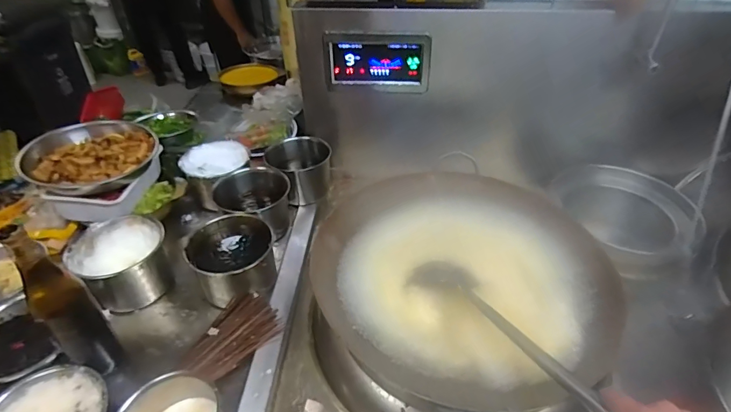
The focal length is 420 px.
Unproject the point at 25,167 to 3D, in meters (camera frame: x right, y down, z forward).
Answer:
(-0.647, -0.074, 0.807)

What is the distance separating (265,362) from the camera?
666mm

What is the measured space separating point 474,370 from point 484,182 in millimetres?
390

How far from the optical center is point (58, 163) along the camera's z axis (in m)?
0.845

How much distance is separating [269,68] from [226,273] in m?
0.874

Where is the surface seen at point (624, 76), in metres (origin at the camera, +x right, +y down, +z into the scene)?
(0.554, -0.276, 0.879)

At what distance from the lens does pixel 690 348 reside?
0.713 m

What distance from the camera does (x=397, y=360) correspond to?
2.081ft

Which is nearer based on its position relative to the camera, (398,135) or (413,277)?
(413,277)

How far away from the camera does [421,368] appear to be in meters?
0.631

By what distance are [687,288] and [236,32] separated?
1.913 metres

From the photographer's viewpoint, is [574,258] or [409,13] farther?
[409,13]

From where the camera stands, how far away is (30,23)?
1781 millimetres

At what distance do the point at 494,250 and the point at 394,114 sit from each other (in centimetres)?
53.1

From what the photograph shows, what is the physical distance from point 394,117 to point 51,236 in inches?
32.26

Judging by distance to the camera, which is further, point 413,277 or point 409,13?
point 409,13

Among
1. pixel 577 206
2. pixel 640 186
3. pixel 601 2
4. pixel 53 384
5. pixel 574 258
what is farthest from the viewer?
pixel 577 206

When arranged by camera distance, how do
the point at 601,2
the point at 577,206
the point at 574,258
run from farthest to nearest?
the point at 577,206 → the point at 601,2 → the point at 574,258

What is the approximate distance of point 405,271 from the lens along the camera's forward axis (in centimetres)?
73.8

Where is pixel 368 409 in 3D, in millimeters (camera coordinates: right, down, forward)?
(4, 307, 633)

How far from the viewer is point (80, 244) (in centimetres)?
74.9

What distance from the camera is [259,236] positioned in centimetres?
76.8

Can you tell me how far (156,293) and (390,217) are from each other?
45.7 centimetres
